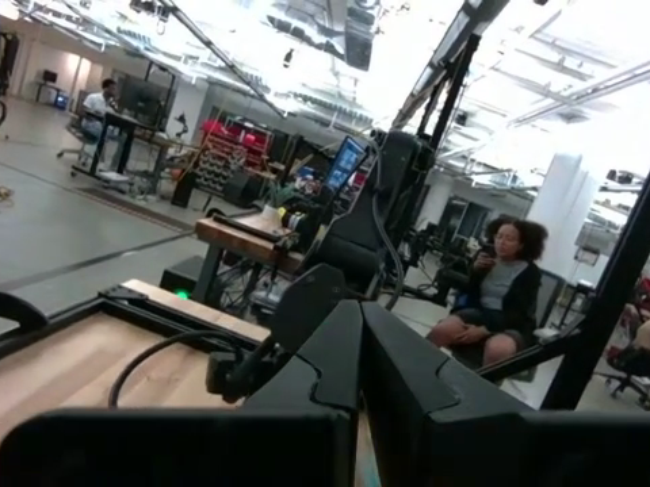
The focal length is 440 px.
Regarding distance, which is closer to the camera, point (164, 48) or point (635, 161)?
point (635, 161)

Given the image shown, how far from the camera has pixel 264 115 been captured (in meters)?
5.329

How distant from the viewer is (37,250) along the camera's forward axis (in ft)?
9.864

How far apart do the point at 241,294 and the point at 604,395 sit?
365.1 cm

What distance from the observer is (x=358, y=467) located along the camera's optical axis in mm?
517

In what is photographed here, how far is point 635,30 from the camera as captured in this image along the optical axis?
3.201 meters

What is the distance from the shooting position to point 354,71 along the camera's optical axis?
5008mm

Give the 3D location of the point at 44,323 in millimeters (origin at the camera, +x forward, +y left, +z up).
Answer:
(553, 357, -103)

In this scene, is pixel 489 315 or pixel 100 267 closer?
pixel 489 315

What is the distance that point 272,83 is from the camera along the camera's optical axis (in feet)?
16.976

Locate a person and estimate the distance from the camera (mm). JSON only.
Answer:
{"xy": [507, 292], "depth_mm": 2597}

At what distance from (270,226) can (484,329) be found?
1.389 m

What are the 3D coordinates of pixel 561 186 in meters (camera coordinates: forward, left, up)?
(4.668, -2.530, 0.616)

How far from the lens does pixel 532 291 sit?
2.607 metres

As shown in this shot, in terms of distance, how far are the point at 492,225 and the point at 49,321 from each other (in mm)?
2750

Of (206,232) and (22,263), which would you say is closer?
(206,232)

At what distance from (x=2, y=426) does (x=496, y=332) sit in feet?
8.184

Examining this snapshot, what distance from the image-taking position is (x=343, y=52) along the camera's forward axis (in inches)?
190.73
